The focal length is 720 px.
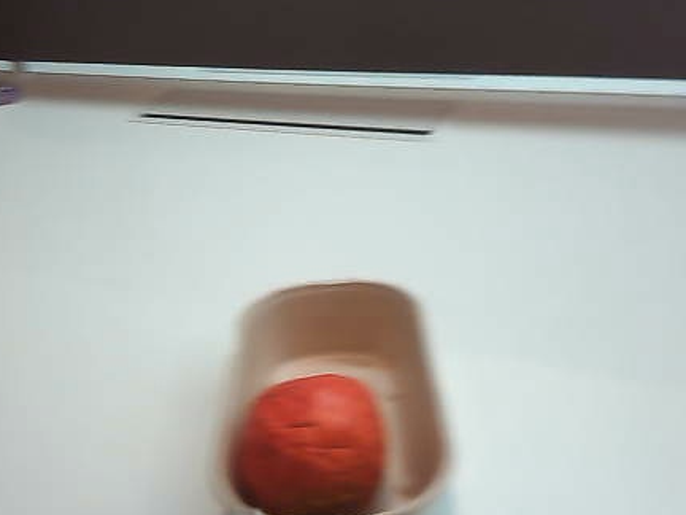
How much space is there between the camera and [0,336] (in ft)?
1.698

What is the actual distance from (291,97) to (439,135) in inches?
8.84

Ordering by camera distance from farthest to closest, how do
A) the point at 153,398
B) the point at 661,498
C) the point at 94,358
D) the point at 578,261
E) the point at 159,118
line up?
the point at 159,118, the point at 578,261, the point at 94,358, the point at 153,398, the point at 661,498

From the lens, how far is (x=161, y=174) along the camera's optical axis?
0.744 meters

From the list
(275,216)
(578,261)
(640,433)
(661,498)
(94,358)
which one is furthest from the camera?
(275,216)

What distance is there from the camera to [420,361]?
0.413m

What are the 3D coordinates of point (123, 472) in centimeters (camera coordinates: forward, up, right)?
(39.9, -12.1, -12.4)

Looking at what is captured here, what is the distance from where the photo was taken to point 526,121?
0.787m

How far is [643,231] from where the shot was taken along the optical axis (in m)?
0.587

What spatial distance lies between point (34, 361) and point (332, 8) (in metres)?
0.568

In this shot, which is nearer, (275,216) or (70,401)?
(70,401)

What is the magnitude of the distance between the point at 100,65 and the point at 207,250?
1.856 feet

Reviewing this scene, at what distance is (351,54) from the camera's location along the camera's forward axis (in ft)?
2.942

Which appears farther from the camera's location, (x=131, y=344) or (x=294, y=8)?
(x=294, y=8)

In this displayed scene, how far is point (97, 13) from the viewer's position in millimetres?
988

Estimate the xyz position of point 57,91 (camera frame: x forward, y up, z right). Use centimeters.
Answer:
(100.6, 23.6, -40.5)

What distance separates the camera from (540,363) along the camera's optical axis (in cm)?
46.1

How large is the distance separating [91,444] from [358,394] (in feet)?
0.587

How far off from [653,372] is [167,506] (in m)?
0.294

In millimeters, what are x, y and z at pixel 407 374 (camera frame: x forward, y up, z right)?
(437, -70, 38)

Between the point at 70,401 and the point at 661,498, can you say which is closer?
the point at 661,498

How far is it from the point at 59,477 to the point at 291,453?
0.528ft

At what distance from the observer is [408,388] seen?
0.428 m
